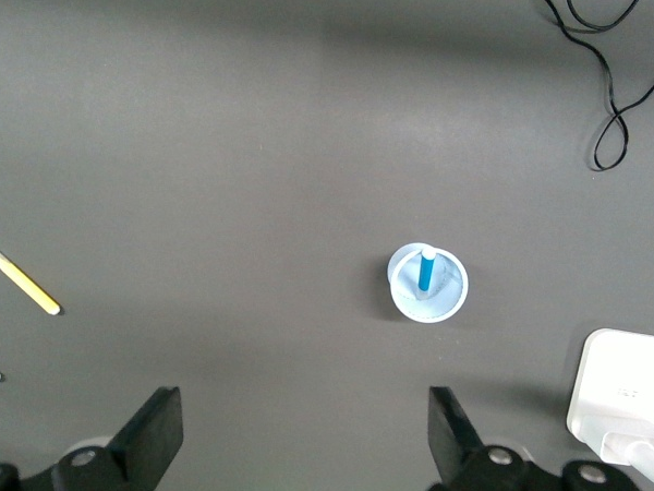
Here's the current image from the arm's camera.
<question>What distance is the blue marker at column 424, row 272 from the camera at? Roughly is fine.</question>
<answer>509 mm.</answer>
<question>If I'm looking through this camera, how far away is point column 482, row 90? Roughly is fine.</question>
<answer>563 mm.</answer>
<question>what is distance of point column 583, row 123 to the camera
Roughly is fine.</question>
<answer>563 mm.</answer>
